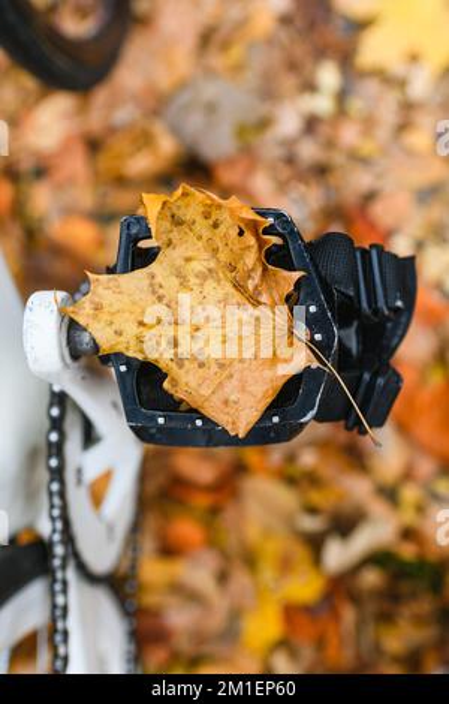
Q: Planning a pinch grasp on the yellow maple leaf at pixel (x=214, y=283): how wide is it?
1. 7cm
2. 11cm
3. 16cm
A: 2
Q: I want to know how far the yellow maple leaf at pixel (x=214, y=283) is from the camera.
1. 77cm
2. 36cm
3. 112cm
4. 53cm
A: 4
